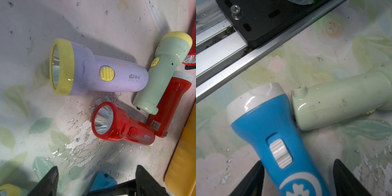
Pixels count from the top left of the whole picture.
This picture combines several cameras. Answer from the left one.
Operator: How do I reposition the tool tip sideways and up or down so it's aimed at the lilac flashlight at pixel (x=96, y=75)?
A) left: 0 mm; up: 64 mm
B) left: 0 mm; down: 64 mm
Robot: A
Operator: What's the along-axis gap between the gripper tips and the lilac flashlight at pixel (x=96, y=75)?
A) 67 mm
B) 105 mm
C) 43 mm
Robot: C
